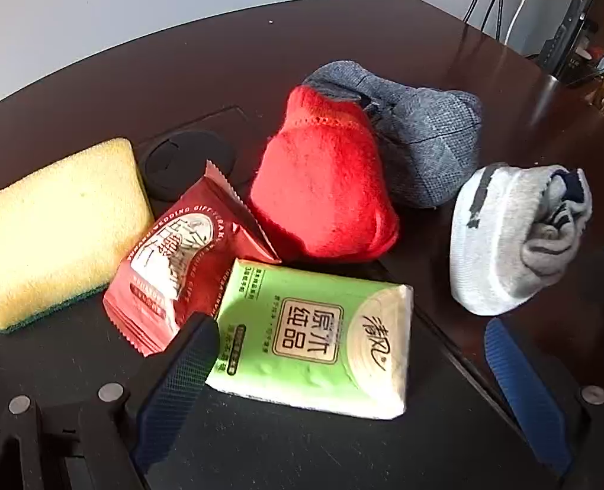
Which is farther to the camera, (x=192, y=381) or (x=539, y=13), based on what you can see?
(x=539, y=13)

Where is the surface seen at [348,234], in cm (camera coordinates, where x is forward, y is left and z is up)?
(13.0, -1.7, 0.4)

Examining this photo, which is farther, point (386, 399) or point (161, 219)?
point (161, 219)

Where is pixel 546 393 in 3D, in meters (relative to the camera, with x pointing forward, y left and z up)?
(0.064, -0.054, -0.036)

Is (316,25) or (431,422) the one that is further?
(316,25)

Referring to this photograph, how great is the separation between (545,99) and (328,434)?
35.1cm

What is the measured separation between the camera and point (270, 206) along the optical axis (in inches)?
5.33

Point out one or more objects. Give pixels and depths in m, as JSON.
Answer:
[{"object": "green tissue pack", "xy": [314, 337], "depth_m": 0.114}]

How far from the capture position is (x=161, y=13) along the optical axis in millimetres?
284

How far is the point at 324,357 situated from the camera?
0.364 ft

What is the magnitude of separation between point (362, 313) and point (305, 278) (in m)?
0.023

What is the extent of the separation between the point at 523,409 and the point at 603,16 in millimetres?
1779

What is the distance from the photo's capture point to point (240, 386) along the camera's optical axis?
0.108 m

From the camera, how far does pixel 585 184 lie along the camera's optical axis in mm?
119

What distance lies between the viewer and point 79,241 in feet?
0.424

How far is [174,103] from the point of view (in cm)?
22.6

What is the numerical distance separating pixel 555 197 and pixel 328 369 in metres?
0.111

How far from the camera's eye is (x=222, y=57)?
265mm
